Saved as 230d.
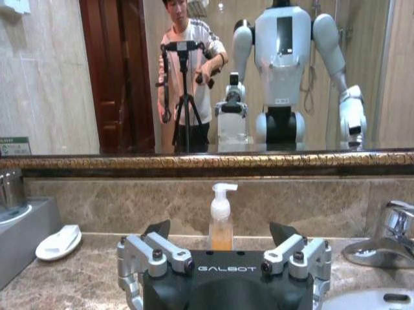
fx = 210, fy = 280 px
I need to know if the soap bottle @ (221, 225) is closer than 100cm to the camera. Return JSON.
{"answer": true}
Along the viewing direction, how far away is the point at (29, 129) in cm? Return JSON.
{"answer_cm": 77.7}
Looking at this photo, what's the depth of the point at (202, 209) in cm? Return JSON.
{"answer_cm": 55.2}
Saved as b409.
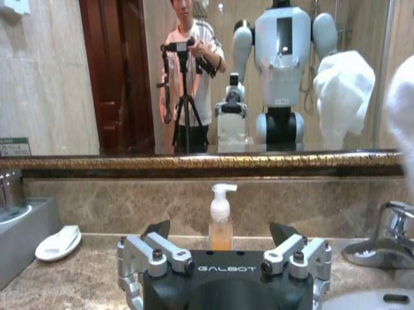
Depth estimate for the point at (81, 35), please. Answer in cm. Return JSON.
{"answer_cm": 104.7}
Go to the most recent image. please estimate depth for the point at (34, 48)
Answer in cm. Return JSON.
{"answer_cm": 80.2}
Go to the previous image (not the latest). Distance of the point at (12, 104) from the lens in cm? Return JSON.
{"answer_cm": 71.8}
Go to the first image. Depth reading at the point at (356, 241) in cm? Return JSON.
{"answer_cm": 51.9}
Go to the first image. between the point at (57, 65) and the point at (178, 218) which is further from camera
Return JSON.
{"answer": "point at (57, 65)"}
